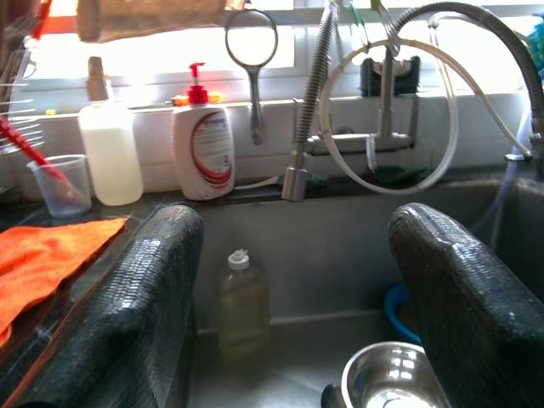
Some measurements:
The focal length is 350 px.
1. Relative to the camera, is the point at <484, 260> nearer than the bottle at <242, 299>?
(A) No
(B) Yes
B
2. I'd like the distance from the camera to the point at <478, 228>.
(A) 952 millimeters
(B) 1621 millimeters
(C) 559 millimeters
C
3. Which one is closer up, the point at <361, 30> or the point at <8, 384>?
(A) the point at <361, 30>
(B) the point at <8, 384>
B
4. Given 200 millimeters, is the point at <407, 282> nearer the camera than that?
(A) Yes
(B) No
A
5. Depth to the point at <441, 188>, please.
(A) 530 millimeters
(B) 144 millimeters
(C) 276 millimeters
A
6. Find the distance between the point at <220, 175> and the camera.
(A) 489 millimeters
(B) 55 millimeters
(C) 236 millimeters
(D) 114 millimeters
A
